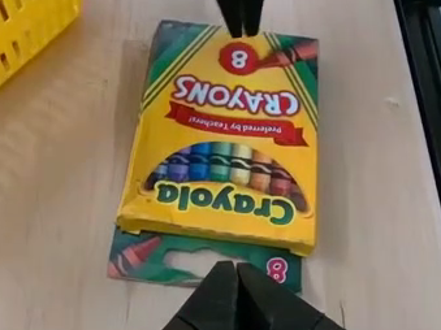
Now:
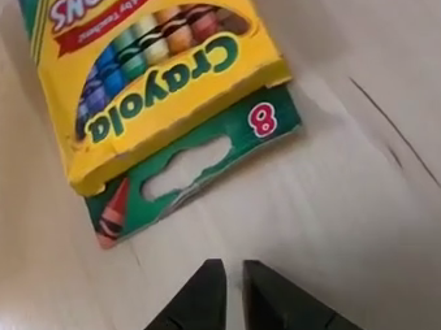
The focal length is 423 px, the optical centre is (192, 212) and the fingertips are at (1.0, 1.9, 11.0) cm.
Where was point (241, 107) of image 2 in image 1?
[267, 251]
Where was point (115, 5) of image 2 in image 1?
[229, 119]
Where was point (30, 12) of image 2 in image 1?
[159, 66]
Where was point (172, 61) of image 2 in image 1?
[246, 191]
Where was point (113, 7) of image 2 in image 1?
[227, 119]
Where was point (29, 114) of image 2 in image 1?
[104, 132]
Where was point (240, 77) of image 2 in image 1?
[284, 237]
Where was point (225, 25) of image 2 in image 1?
[293, 197]
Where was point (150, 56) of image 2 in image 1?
[234, 175]
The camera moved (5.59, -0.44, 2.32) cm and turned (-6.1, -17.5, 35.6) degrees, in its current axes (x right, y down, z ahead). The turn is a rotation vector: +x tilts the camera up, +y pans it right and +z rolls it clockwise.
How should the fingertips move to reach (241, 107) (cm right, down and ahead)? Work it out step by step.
Same point in image 1: (267, 251)
Lens distortion: small
Corrected for the turn = (267, 251) rotated by (6.1, 17.5, -35.6) degrees = (400, 111)
Shift in x = 400 - 241 = 159 px
Pixels from centre = 400 - 192 = 208 px
Depth = (focal length * move right - pixels from centre * move ahead) / shift = (423 * 5.59 - 208 * 2.32) / 159 = (2364.57 - 482.56) / 159 = 1882.01 / 159 = 11.8 cm
Right of the camera = (x - centre x) * depth / focal length = (241 - 192) * 11.8 / 423 = 1.4 cm
Down from the camera = (y - centre y) * depth / focal length = (107 - 212) * 11.8 / 423 = -2.9 cm
From the fingertips = (right, down, depth) - fingertips = (1.4, -2.9, 11.8) - (1.0, 1.9, 11.0) = (0.4, -4.8, 0.8) cm
Between the fingers? no
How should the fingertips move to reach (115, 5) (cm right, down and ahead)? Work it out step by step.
Same point in image 1: (229, 119)
Lens distortion: small
Corrected for the turn = (229, 119) rotated by (6.1, 17.5, -35.6) degrees = (278, 21)
Shift in x = 278 - 115 = 163 px
Pixels from centre = 278 - 192 = 86 px
Depth = (focal length * move right - pixels from centre * move ahead) / shift = (423 * 5.59 - 86 * 2.32) / 163 = (2364.57 - 199.52) / 163 = 2165.05 / 163 = 13.3 cm
Right of the camera = (x - centre x) * depth / focal length = (115 - 192) * 13.3 / 423 = -2.4 cm
Down from the camera = (y - centre y) * depth / focal length = (5 - 212) * 13.3 / 423 = -6.5 cm
From the fingertips = (right, down, depth) - fingertips = (-2.4, -6.5, 13.3) - (1.0, 1.9, 11.0) = (-3.4, -8.4, 2.3) cm
Between the fingers? no
